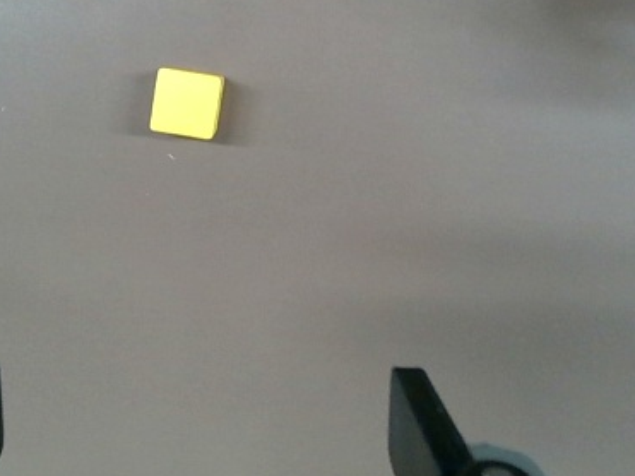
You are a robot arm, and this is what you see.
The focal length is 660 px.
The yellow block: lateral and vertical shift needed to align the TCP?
3.2 cm to the left, then 4.6 cm up

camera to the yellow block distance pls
around 51.5 cm

